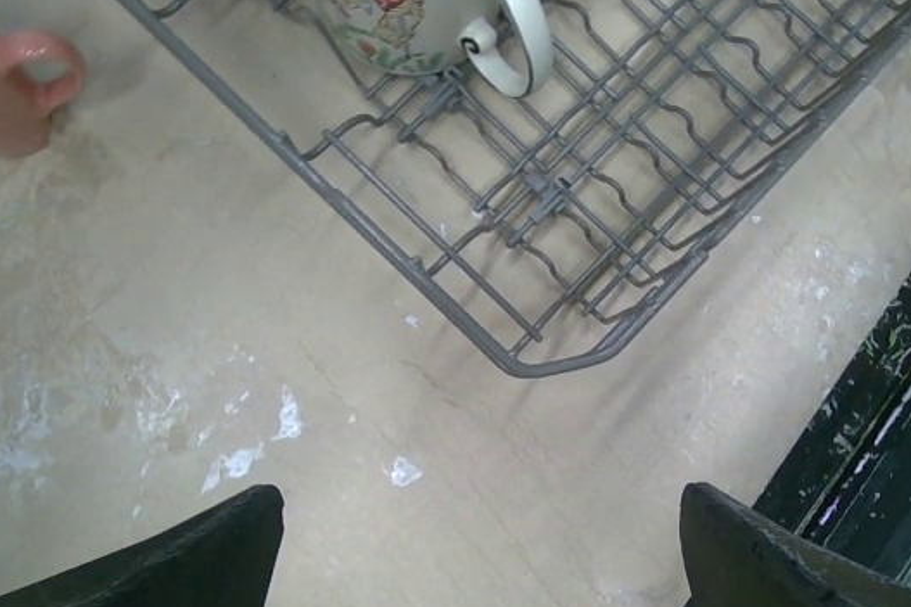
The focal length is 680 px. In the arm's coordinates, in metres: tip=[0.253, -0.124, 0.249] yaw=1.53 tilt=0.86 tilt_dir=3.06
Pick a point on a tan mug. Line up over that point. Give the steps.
Tan mug: at (2, 109)
Going straight down, the gripper lands at: (476, 444)
Error right in the picture ≈ -0.226 m
Error up in the picture ≈ 0.160 m
Picture right, in the arm's axes = (cos(yaw), sin(yaw)) = (cos(1.53), sin(1.53)) = (0.041, 0.999)
Picture up, in the arm's axes = (-sin(yaw), cos(yaw)) = (-0.999, 0.041)
Move = error right × picture right + error up × picture up = -0.226 × (0.041, 0.999) + 0.160 × (-0.999, 0.041) = (-0.169, -0.219) m
New position = tip + move = (0.253, -0.124) + (-0.169, -0.219) = (0.084, -0.343) m
Length of the move = √((-0.169)² + (-0.219)²) = 0.277 m
Lined up before the move (within 0.02 m)? 0.277 ≥ 0.02, so no
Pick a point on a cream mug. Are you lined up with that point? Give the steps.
Cream mug: at (410, 19)
Going straight down, the gripper lands at: (476, 444)
Error right in the picture ≈ -0.033 m
Error up in the picture ≈ 0.202 m
Picture right, in the arm's axes = (cos(yaw), sin(yaw)) = (cos(1.53), sin(1.53)) = (0.041, 0.999)
Picture up, in the arm's axes = (-sin(yaw), cos(yaw)) = (-0.999, 0.041)
Move = error right × picture right + error up × picture up = -0.033 × (0.041, 0.999) + 0.202 × (-0.999, 0.041) = (-0.203, -0.025) m
New position = tip + move = (0.253, -0.124) + (-0.203, -0.025) = (0.050, -0.149) m
Length of the move = √((-0.203)² + (-0.025)²) = 0.205 m
Lined up (within 0.02 m)? 0.205 ≥ 0.02, so no
